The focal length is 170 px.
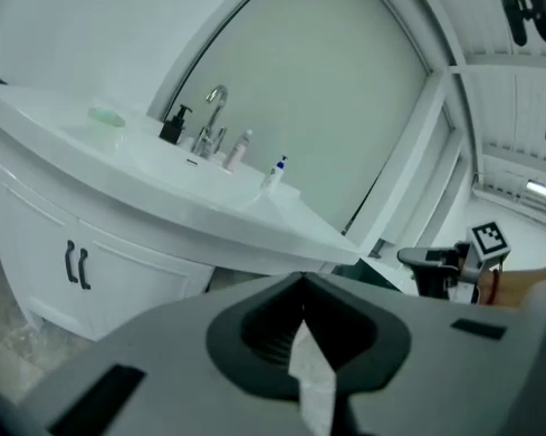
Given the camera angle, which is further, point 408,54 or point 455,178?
point 455,178

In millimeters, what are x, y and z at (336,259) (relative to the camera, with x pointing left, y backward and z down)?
(-163, -420, 112)

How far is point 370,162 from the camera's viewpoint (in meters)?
1.133

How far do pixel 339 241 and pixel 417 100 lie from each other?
1.673 metres

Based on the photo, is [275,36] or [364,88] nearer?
[275,36]

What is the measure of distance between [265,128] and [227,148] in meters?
0.227

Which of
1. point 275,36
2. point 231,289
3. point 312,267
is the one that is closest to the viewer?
point 231,289

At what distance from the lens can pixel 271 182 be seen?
690 mm

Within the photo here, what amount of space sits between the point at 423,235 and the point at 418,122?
1922mm

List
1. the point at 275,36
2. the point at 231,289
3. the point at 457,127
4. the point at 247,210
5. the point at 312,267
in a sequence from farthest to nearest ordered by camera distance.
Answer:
the point at 457,127, the point at 275,36, the point at 312,267, the point at 247,210, the point at 231,289

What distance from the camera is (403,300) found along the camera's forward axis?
0.208 feet

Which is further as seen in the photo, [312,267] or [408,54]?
[408,54]

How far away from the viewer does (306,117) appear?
0.845 m

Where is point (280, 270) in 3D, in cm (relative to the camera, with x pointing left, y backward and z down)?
(-1.8, -42.2, 13.2)

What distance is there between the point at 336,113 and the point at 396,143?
2.398 feet

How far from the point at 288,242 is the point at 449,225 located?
3329 mm

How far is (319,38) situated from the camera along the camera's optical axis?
60.9cm

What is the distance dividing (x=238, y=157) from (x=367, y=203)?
115.7 cm

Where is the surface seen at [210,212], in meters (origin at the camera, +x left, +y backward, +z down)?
(0.099, -0.266, -0.007)

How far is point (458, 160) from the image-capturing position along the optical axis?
1626 millimetres

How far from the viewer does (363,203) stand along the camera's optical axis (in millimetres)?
1315

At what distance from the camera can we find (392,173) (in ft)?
3.723

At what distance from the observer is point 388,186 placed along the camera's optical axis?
45.46 inches
